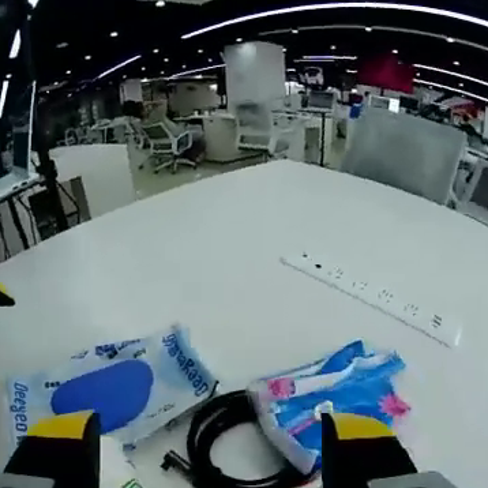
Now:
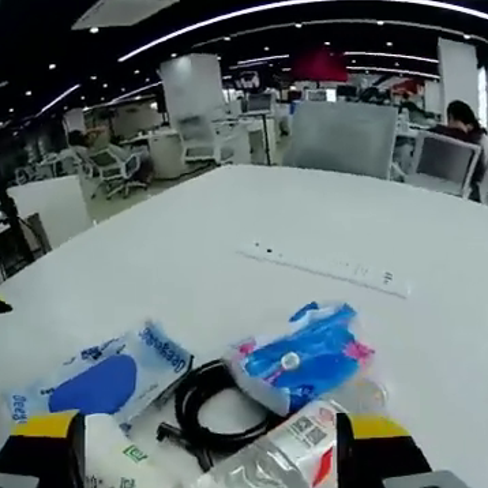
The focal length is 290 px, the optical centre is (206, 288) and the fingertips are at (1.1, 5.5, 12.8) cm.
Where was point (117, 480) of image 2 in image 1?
out of view
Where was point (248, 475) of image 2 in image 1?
out of view
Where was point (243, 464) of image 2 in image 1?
out of view
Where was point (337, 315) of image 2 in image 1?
[384, 366]
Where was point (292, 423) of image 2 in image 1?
out of view
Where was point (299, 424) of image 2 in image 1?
out of view
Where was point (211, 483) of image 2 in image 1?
out of view
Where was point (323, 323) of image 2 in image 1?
[368, 374]
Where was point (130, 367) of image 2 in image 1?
[146, 376]
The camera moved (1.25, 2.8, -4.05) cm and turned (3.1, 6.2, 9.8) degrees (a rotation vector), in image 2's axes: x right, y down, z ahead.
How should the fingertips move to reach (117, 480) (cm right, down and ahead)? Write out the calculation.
Same point in image 1: out of view, so can't triangulate
Estimated depth ≈ 15.9 cm
Right of the camera ≈ -6.0 cm
Down from the camera ≈ 13.2 cm
From the fingertips = (right, down, depth) − fingertips = (-6.0, 13.2, 15.9) − (1.1, 5.5, 12.8) = (-7.1, 7.7, 3.1) cm
Between the fingers? no
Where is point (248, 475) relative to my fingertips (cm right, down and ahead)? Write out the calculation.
Same point in image 1: out of view, so can't triangulate
Estimated depth ≈ 16.4 cm
Right of the camera ≈ 2.9 cm
Down from the camera ≈ 12.6 cm
From the fingertips = (right, down, depth) − fingertips = (2.9, 12.6, 16.4) − (1.1, 5.5, 12.8) = (1.8, 7.1, 3.6) cm
Between the fingers? no
